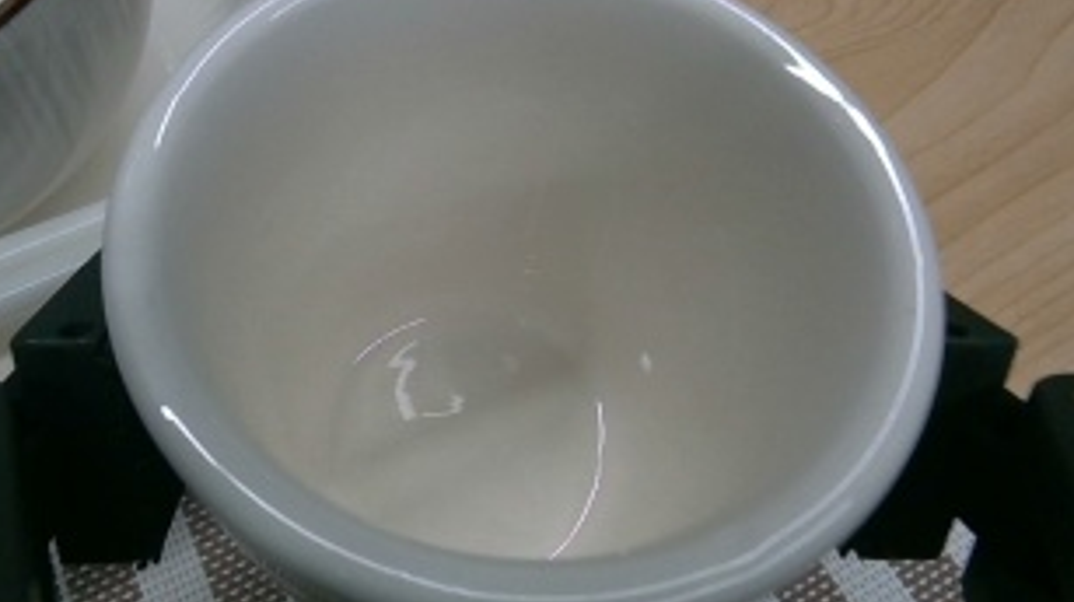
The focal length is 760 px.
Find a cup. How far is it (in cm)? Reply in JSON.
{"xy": [523, 288], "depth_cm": 12.7}
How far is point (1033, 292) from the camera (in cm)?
17.0
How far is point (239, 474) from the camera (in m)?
0.061
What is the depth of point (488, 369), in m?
0.129
